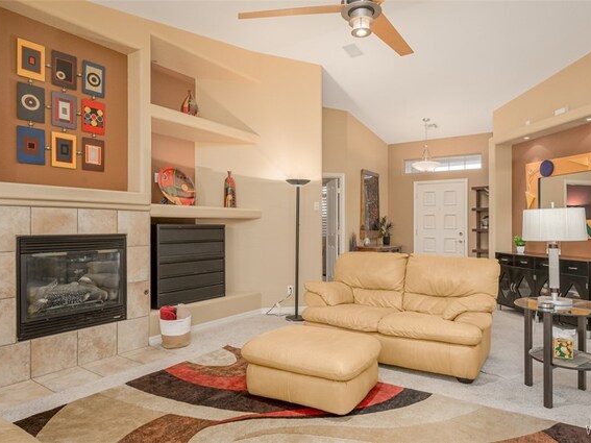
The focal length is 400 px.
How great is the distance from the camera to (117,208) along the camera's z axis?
382cm

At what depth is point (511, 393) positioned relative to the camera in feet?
9.16

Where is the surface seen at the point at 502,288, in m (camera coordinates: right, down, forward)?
(2.91, 0.93, 5.56)

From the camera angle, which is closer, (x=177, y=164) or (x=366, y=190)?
(x=177, y=164)

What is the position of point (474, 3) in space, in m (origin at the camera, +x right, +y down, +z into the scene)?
(1.75, -2.13, 3.89)

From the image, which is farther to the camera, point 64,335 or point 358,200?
point 358,200

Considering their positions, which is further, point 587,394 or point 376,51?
point 376,51

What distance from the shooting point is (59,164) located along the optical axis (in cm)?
367

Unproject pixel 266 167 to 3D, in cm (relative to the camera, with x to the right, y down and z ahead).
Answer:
(-39, -73, 545)

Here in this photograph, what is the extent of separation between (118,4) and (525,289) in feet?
18.7

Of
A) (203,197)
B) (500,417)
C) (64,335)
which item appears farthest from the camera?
(203,197)

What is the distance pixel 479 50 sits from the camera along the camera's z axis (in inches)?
187

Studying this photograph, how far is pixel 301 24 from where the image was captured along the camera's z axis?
4457 mm

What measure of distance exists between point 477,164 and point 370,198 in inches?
88.1

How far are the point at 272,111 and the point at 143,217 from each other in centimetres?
238

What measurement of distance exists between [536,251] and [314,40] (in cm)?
416

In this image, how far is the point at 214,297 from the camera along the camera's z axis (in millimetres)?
4857

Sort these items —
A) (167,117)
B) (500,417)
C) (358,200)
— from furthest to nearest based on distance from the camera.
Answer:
(358,200) > (167,117) > (500,417)

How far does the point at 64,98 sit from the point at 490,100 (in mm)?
5679

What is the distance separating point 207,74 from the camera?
5.07 m

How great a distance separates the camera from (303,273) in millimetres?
5597

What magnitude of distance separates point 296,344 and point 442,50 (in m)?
4.00

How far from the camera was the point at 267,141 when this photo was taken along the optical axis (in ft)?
17.9
